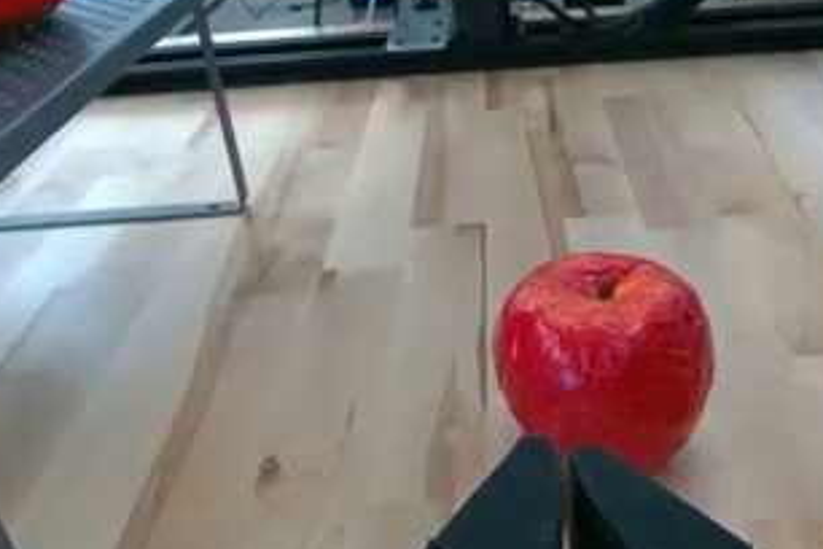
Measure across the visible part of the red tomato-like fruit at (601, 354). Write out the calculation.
Real size ≈ 7.7 cm
Edge pixels: (499, 328), (710, 383)
Size in the image = √((710 - 499)² + (383 - 328)²) = 218 px
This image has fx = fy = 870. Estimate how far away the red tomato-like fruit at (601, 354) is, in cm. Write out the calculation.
Distance = focal length × real size / size in the image = 870 × 7.7 / 218 = 30.7 cm
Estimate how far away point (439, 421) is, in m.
0.380
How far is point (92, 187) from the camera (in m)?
0.600
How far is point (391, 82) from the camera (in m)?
0.712
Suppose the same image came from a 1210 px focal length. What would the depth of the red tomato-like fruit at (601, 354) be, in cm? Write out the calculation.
Distance = focal length × real size / size in the image = 1210 × 7.7 / 218 = 42.7 cm
